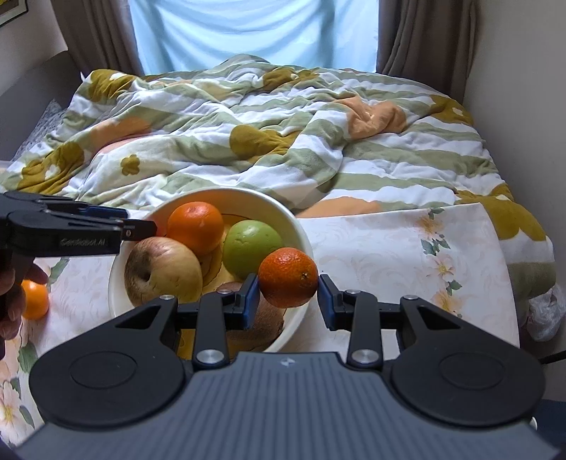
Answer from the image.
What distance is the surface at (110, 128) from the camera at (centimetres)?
68.5 cm
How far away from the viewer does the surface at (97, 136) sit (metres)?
0.683 m
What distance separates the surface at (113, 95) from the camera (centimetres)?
74.3 cm
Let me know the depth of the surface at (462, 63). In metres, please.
0.813 m
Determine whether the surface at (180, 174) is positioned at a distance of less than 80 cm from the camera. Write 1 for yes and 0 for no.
1
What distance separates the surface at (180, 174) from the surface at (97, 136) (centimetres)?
40.9 cm
